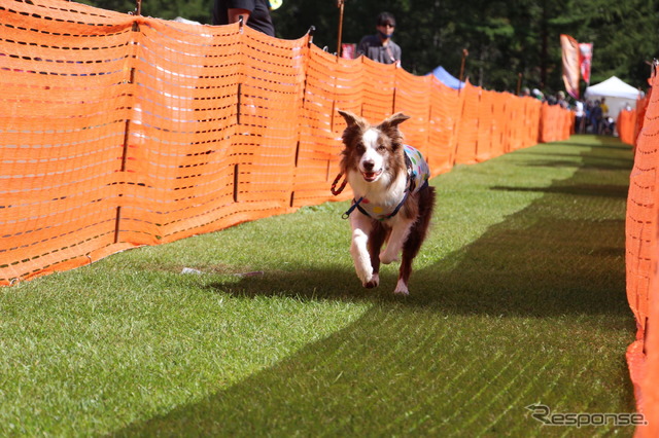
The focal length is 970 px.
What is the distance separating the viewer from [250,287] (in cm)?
606

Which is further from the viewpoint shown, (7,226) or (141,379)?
(7,226)

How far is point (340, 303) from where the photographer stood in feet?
18.3

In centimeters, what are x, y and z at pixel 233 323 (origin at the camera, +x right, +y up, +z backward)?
(-49, -53, -498)

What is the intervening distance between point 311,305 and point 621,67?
70.3 metres

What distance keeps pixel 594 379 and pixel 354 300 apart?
1915 millimetres

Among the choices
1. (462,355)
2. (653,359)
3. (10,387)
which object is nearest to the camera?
(653,359)

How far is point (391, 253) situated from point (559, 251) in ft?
8.34

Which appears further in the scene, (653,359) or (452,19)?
(452,19)

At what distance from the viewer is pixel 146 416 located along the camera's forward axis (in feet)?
11.4

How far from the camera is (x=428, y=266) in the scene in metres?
7.24

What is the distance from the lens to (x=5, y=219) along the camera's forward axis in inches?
236

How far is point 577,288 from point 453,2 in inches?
2418

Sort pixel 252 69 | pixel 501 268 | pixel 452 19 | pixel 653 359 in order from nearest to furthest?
pixel 653 359 → pixel 501 268 → pixel 252 69 → pixel 452 19

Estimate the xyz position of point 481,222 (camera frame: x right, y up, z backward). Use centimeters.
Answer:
(160, -4, -1027)

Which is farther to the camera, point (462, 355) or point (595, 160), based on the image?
point (595, 160)

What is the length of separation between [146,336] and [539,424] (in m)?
1.97

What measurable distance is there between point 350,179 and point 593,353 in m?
2.15

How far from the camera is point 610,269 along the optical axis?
730cm

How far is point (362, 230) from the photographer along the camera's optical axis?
20.3 feet

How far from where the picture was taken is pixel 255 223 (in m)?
9.32

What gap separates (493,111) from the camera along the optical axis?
27.6 m

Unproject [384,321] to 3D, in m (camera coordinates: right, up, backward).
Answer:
(0.29, -0.54, -5.16)
